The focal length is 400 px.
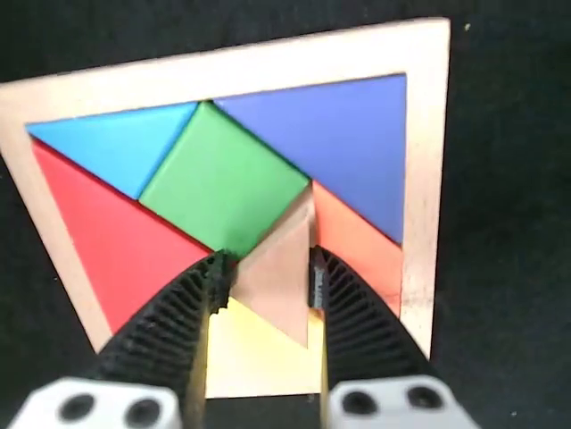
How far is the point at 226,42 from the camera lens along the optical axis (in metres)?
0.11

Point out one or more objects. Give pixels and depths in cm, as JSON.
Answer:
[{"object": "green square", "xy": [224, 188], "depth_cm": 12.7}, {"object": "light-blue triangle", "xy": [117, 147], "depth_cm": 12.2}, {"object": "pale triangle", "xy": [277, 286], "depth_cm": 13.0}, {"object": "tray", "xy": [427, 179], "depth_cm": 12.5}]

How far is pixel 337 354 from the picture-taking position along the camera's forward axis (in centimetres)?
9.0

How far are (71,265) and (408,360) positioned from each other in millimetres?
115

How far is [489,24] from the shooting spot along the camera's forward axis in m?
0.10

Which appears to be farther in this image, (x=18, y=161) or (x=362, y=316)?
(x=18, y=161)

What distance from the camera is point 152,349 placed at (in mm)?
89

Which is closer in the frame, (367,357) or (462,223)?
(367,357)

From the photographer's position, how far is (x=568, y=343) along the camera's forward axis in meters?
0.16

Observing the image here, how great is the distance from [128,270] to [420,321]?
0.11 m

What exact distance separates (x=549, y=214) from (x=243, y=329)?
11.2 centimetres

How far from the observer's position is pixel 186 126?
11.9cm

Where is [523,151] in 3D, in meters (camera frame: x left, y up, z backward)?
(-0.073, 0.017, -0.122)

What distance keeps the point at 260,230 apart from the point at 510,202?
0.266 feet

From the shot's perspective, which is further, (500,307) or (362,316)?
(500,307)

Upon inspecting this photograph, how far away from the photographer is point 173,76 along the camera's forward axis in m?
0.11

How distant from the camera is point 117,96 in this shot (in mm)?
115

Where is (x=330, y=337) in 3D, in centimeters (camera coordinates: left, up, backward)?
(-1.2, -3.0, -9.5)
